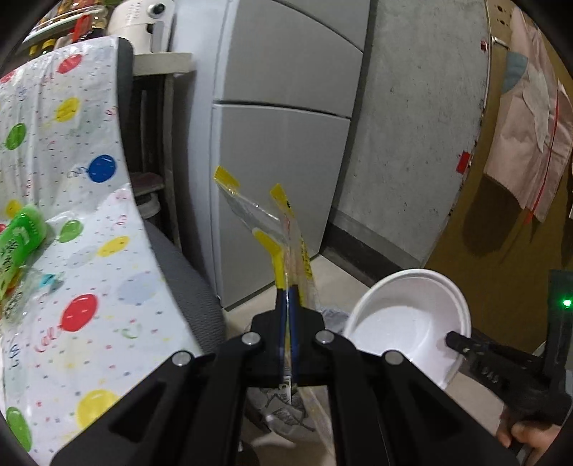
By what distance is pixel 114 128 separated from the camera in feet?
0.78

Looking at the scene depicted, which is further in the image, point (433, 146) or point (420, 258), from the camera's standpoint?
point (420, 258)

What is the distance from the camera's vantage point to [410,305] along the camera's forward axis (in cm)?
20.3

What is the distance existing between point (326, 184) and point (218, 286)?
49.6 cm

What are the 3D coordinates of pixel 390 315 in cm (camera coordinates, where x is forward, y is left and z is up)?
(20.5, -10.9, -7.7)

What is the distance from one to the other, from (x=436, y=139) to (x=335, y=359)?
2.620 ft

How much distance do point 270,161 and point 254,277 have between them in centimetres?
37.8

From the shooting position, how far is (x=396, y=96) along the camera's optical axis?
0.59 m

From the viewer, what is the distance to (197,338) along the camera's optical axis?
0.448 ft

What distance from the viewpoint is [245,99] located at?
36.8cm

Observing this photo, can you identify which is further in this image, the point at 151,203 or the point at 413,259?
the point at 413,259

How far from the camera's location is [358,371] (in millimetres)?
58

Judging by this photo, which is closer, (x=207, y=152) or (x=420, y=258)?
(x=207, y=152)

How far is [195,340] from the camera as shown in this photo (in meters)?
0.13

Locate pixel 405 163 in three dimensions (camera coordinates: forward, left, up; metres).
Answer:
(0.675, -0.430, 0.283)

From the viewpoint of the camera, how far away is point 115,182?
0.887 feet

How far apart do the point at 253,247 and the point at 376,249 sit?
1.764ft

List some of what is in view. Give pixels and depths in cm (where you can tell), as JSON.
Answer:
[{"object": "bowl", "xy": [408, 319], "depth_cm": 20.5}, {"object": "grey fridge", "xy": [279, 143], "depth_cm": 49.7}, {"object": "green packet", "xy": [22, 237]}, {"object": "balloon-print cloth", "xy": [90, 251]}]
